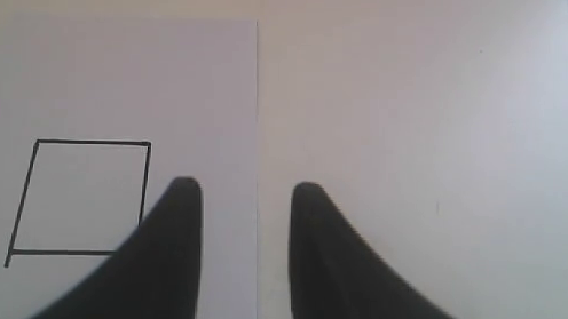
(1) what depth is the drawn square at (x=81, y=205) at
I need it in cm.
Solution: approx. 40.1cm
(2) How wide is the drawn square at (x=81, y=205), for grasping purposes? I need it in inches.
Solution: approx. 3.4in
